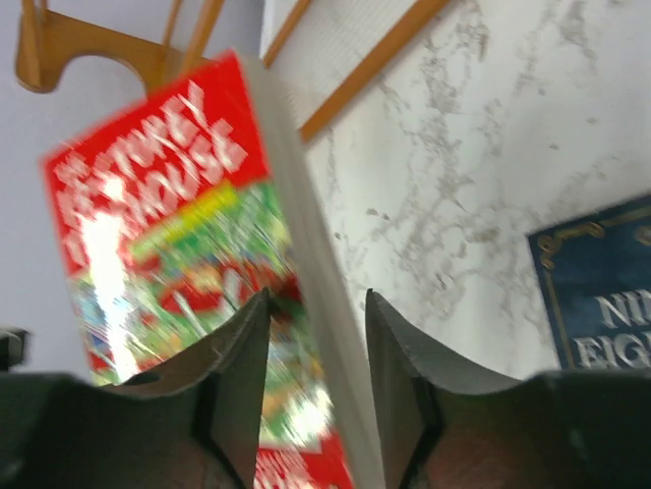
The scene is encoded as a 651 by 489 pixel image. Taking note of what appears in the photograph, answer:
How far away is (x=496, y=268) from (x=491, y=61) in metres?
0.14

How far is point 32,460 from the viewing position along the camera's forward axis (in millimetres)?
31

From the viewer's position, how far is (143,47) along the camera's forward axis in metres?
0.52

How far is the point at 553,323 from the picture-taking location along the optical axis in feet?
0.71

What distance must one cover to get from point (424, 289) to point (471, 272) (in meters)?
0.05

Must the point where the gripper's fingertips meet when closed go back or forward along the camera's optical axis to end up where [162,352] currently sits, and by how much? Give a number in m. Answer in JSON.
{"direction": "forward", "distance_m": 0.024}

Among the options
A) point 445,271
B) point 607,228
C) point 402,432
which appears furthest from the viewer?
point 445,271

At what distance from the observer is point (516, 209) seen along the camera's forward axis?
0.839 feet

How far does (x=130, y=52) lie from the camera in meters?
0.51

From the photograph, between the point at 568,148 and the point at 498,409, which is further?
the point at 568,148

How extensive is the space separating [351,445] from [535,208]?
18.5 centimetres

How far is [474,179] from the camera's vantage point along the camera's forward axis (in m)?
0.28

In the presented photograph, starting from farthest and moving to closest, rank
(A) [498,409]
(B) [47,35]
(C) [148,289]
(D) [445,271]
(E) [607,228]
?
1. (B) [47,35]
2. (D) [445,271]
3. (E) [607,228]
4. (C) [148,289]
5. (A) [498,409]

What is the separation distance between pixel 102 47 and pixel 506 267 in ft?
1.71

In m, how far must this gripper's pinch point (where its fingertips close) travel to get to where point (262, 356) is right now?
0.04

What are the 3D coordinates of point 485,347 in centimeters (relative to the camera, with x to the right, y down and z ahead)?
(11.0, 7.0, 26.9)

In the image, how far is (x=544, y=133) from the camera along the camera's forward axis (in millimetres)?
242

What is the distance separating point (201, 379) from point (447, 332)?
10.13 inches

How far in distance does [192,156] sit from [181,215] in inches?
0.96

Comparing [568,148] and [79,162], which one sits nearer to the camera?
[79,162]

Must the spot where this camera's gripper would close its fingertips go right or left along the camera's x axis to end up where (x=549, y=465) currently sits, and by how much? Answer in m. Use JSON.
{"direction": "right", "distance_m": 0.021}

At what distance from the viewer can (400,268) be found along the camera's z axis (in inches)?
13.63

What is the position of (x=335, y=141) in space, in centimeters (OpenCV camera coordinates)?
(1.3, -11.7, 44.6)

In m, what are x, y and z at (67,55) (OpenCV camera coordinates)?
(-0.298, -0.221, 0.458)

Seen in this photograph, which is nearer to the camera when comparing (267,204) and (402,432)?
(402,432)

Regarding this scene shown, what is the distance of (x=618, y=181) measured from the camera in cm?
20.7

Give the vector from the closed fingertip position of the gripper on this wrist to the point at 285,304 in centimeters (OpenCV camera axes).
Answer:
(-1.2, 0.1, 0.1)
